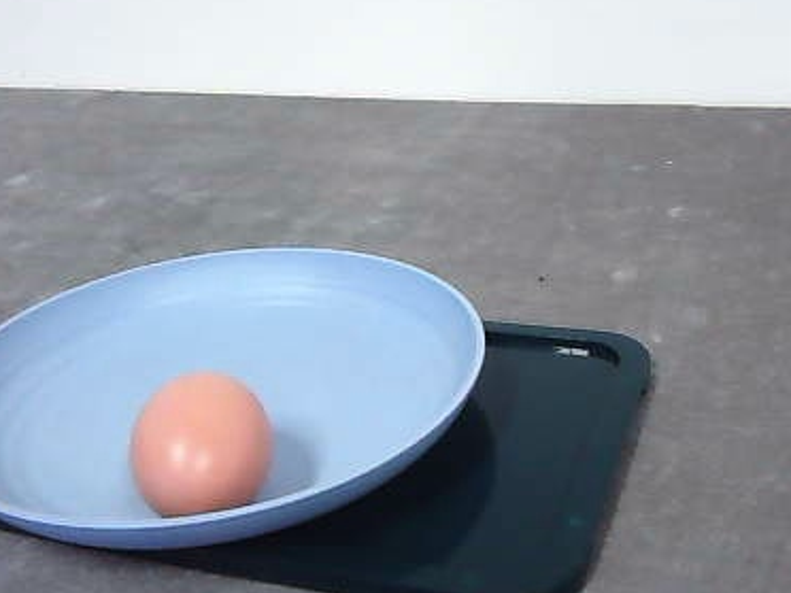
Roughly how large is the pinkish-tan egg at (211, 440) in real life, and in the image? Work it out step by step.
Real span ≈ 4.2 cm
Edges: (132, 451), (271, 432)
Apparent span = sqrt((271 - 132)^2 + (451 - 432)^2) = 140 px
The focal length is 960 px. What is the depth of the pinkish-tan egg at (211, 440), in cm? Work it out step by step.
Depth = focal length * real span / apparent span = 960 * 4.2 / 140 = 28.8 cm
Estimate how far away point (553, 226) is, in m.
0.530
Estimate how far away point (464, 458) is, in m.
0.347
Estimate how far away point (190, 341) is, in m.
0.413
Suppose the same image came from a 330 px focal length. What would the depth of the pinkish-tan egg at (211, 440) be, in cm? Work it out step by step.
Depth = focal length * real span / apparent span = 330 * 4.2 / 140 = 9.9 cm
